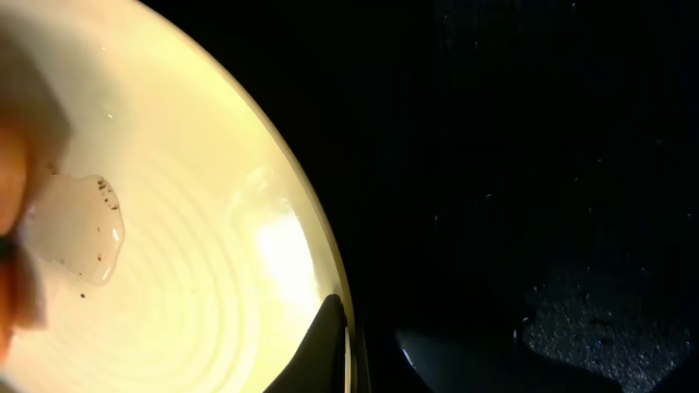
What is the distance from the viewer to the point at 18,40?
0.103 m

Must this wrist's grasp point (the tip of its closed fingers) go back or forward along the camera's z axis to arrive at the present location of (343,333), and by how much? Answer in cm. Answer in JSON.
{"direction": "back", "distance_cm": 2.1}

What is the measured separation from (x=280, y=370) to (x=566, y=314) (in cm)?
8.2

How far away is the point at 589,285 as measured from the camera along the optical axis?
0.082 m

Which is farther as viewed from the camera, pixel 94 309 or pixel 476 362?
pixel 94 309

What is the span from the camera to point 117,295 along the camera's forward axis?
120 millimetres

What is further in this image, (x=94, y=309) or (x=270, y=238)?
(x=94, y=309)

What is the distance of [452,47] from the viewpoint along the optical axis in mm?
77

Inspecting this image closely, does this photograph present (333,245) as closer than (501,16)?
No

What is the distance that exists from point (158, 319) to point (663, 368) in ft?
0.464

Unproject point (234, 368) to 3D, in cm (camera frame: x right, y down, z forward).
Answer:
(-3.6, 5.6, 11.4)

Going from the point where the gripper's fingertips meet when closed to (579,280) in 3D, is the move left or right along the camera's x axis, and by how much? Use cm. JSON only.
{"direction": "right", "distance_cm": 5.5}

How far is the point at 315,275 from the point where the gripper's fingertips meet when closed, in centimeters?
1.5

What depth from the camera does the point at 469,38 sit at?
2.97 inches

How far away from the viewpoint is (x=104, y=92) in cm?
10.1

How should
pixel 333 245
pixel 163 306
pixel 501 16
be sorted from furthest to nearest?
pixel 163 306
pixel 333 245
pixel 501 16

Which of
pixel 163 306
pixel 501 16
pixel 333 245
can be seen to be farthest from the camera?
pixel 163 306

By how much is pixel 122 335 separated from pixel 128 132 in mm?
73

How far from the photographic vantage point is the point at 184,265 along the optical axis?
4.31 inches

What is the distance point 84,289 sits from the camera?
0.404 feet

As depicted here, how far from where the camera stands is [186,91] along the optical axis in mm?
94

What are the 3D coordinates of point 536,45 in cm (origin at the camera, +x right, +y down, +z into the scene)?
(3.9, -3.1, 7.3)

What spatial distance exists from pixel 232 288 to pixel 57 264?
7.0cm

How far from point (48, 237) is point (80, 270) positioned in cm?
1.6

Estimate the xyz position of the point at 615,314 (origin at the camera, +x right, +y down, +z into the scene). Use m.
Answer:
(0.063, 0.028, 0.082)

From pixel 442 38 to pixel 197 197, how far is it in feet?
0.252

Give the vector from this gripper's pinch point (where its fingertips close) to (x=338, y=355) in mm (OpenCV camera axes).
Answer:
(-1, -5, -30)
